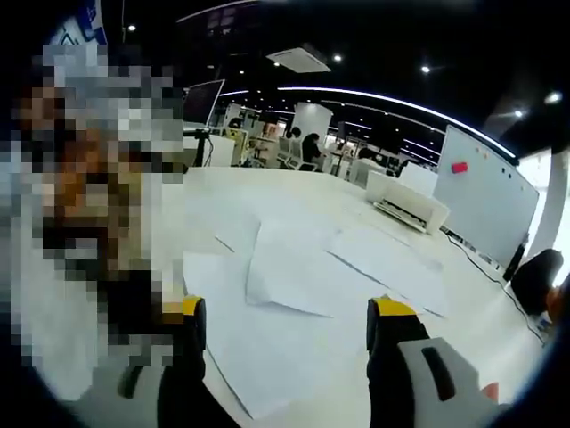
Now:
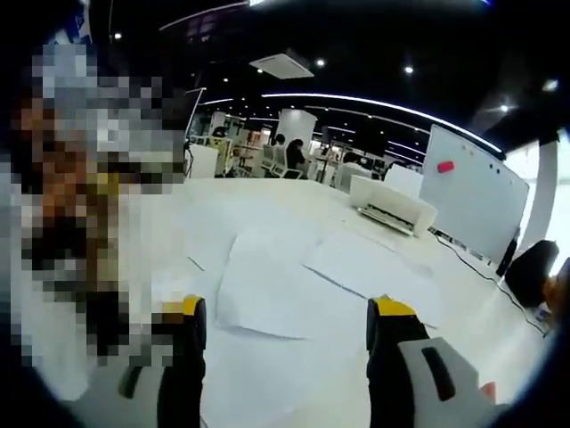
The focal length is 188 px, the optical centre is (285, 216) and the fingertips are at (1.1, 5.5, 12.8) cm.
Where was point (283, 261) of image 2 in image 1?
[306, 247]
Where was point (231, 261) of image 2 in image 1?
[258, 245]
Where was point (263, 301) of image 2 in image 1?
[290, 281]
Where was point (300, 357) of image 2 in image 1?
[325, 336]
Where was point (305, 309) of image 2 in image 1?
[329, 291]
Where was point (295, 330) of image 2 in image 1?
[321, 308]
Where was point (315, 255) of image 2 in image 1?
[335, 243]
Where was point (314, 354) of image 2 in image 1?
[339, 331]
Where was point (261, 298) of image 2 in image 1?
[289, 278]
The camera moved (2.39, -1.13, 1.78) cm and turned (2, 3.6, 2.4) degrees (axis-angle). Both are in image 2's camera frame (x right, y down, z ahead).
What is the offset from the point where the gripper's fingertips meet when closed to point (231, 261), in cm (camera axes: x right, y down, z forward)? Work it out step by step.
Same point in image 1: (258, 245)
Lens distortion: too large to triangulate
Depth by eye ≈ 28.2 cm
Right of the camera ≈ -8.6 cm
Down from the camera ≈ 7.2 cm
From the fingertips = (right, down, depth) - fingertips = (-8.6, 7.2, 28.2) - (1.1, 5.5, 12.8) = (-9.7, 1.7, 15.4) cm
Between the fingers? no
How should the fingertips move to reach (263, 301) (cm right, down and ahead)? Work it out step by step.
Same point in image 1: (290, 281)
Lens distortion: too large to triangulate
Depth by eye ≈ 22.2 cm
Right of the camera ≈ -2.9 cm
Down from the camera ≈ 11.0 cm
From the fingertips = (right, down, depth) - fingertips = (-2.9, 11.0, 22.2) - (1.1, 5.5, 12.8) = (-4.0, 5.5, 9.4) cm
Between the fingers? no
